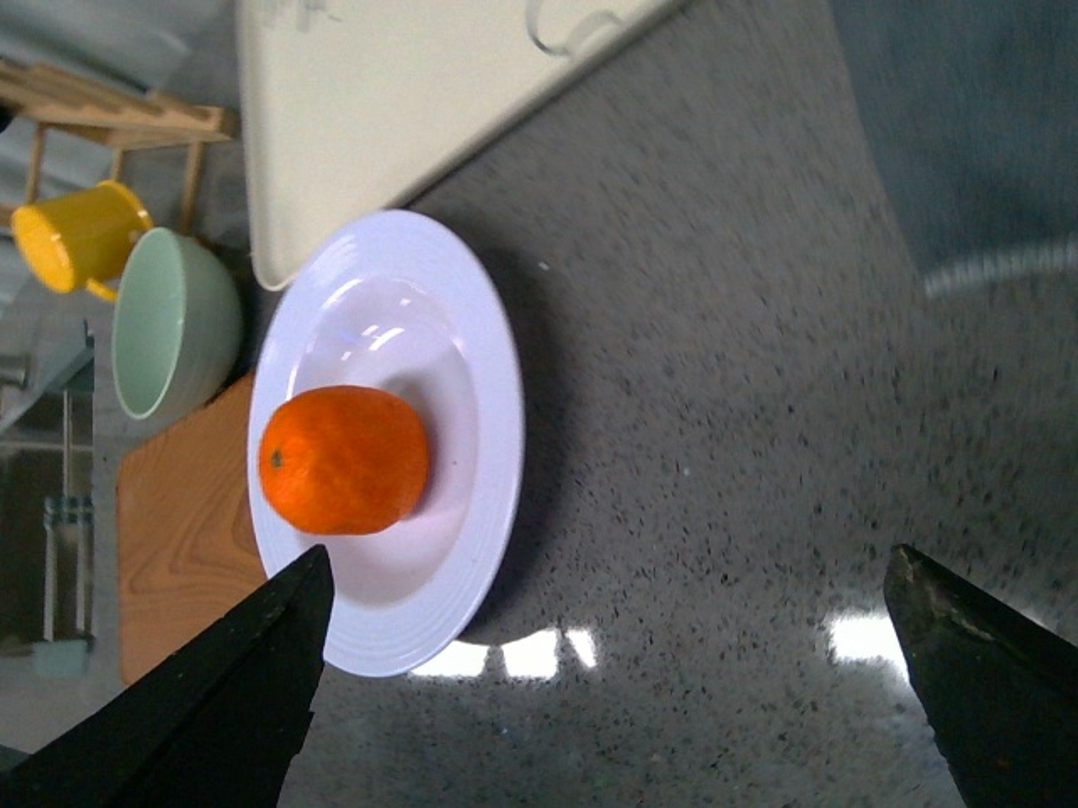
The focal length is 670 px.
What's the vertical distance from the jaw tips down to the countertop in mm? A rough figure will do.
116 millimeters
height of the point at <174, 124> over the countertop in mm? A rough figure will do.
24 millimeters
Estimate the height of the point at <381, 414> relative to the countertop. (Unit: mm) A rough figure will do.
33 millimeters
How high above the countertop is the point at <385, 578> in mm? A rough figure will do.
20 millimeters
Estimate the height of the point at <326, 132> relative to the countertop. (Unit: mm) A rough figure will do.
0 millimeters
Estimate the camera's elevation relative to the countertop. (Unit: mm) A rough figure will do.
194 millimeters
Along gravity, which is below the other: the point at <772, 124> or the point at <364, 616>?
The point at <772, 124>
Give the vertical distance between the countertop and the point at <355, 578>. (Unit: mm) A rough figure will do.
23 millimeters
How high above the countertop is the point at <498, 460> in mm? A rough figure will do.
25 millimeters
